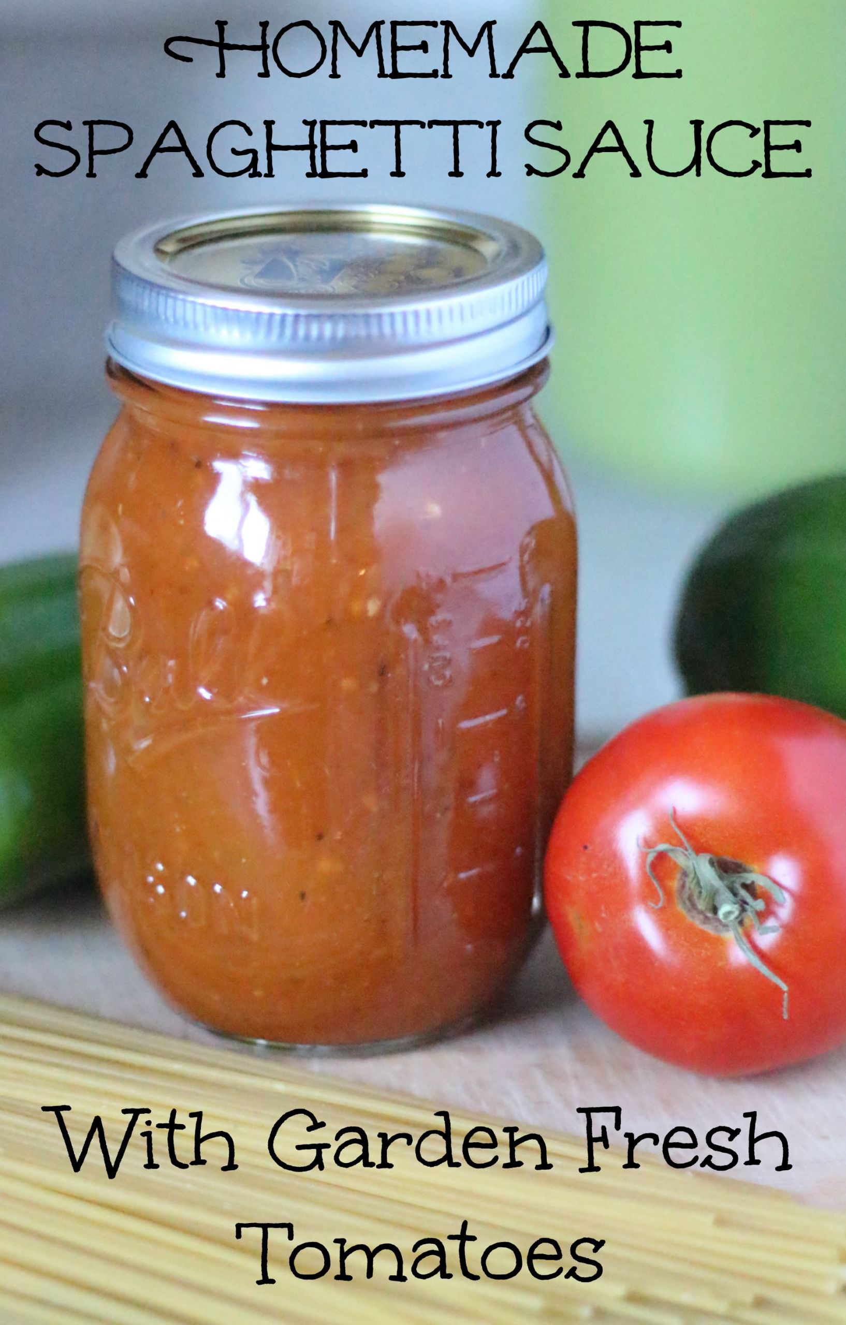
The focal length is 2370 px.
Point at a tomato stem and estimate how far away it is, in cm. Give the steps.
Pixel: (719, 895)
Edge pixels: (669, 844), (785, 1019)
Size in the image = sqrt((785 - 669)^2 + (1019 - 844)^2) = 210 px
Actual size ≈ 3.4 cm
Depth = focal length * actual size / size in the image = 2370 * 3.4 / 210 = 38.4 cm
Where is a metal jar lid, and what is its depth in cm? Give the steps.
Pixel: (331, 304)
Edge pixels: (116, 304), (541, 299)
Size in the image = sqrt((541 - 116)^2 + (304 - 299)^2) = 425 px
Actual size ≈ 6.9 cm
Depth = focal length * actual size / size in the image = 2370 * 6.9 / 425 = 38.5 cm
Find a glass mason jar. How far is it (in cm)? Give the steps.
Pixel: (326, 619)
Edge pixels: (326, 1043), (333, 208)
Size in the image = sqrt((333 - 326)^2 + (1043 - 208)^2) = 835 px
Actual size ≈ 13.9 cm
Depth = focal length * actual size / size in the image = 2370 * 13.9 / 835 = 39.5 cm
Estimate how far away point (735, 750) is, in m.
0.40
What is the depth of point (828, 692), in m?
0.46
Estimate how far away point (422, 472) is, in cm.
38.2
